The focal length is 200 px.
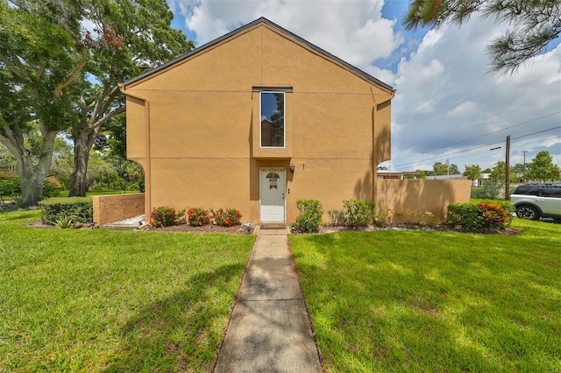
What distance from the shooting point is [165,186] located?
24.3ft

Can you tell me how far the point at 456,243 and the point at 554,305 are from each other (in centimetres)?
270

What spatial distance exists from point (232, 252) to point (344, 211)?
4.65 meters

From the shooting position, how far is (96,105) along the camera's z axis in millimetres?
13078

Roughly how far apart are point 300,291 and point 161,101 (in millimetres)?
8082

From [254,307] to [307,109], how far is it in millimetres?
6858

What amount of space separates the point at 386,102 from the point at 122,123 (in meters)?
19.1

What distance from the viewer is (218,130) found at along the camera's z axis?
7414 millimetres

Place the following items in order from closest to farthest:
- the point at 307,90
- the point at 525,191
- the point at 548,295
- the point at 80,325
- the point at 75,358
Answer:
the point at 75,358, the point at 80,325, the point at 548,295, the point at 307,90, the point at 525,191

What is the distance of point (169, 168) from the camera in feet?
24.3

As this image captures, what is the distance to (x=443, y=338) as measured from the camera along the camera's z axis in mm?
2176

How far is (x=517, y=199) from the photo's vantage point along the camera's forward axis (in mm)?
9688

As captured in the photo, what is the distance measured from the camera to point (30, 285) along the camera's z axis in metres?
3.14

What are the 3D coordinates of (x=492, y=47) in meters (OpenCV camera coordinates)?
(5.24, -3.44, 4.84)

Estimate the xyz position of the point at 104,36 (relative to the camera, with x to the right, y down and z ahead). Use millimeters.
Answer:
(-9247, -7910, 10289)

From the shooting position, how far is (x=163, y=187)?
24.3 feet

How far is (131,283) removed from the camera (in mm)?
3225

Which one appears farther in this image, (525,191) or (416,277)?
(525,191)

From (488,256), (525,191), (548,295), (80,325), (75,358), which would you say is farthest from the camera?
(525,191)

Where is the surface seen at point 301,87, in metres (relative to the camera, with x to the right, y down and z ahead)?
(0.83, -3.84, 7.55)

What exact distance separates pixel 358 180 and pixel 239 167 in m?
4.64

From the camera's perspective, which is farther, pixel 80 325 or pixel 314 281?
pixel 314 281

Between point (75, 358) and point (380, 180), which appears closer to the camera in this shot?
point (75, 358)
